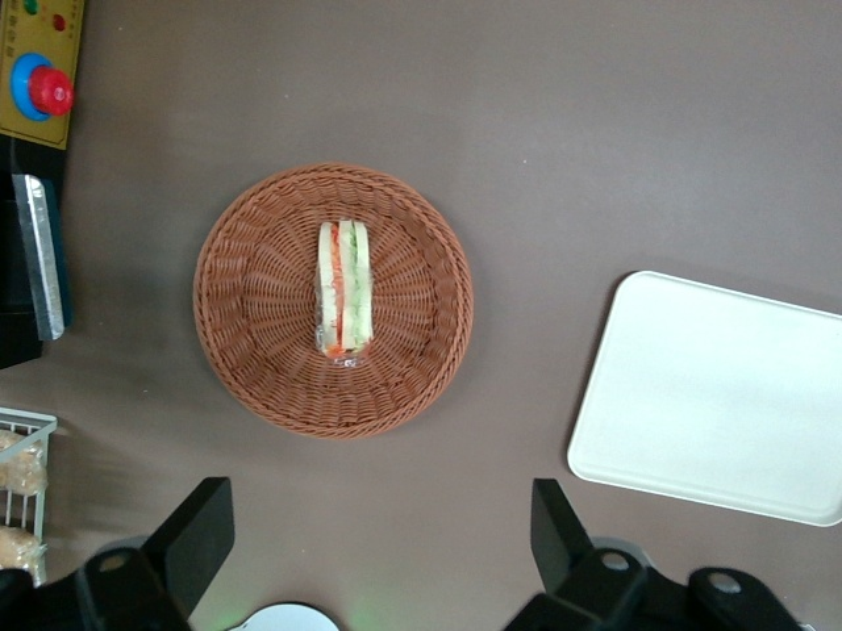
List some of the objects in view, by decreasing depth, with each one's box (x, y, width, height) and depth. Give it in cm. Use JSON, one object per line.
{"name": "white wire basket", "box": [0, 408, 58, 131], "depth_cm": 63.2}
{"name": "white rectangular tray", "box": [568, 272, 274, 254], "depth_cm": 61.8}
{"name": "brown wicker basket", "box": [193, 163, 281, 276], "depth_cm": 58.2}
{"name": "wrapped sandwich", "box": [317, 220, 57, 147], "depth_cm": 53.6}

